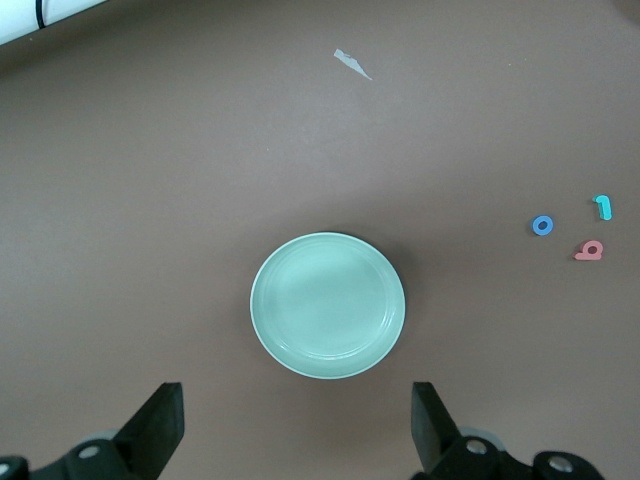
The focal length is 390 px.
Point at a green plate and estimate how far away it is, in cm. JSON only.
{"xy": [327, 295], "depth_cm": 50.7}
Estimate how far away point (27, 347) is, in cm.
54.9
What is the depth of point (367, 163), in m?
0.48
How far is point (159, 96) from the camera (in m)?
0.47
